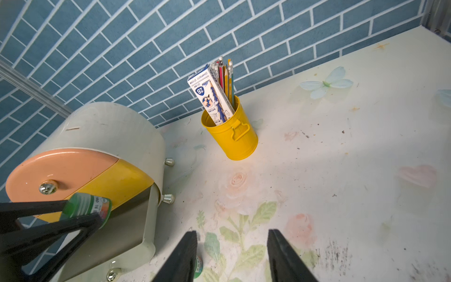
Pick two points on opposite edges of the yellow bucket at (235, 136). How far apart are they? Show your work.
Physical size: about 8.2 cm
Edges: (215, 139), (249, 122)
Size in the image = sqrt((249 - 215)^2 + (139 - 122)^2) = 38 px
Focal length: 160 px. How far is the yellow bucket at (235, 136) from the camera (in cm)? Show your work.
Distance = focal length * physical size / size in the image = 160 * 8.2 / 38 = 34.5 cm
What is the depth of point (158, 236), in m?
0.378
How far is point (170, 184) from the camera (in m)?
0.464
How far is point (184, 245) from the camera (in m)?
0.079
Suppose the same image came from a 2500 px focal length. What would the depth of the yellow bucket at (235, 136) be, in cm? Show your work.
Distance = focal length * physical size / size in the image = 2500 * 8.2 / 38 = 539.5 cm
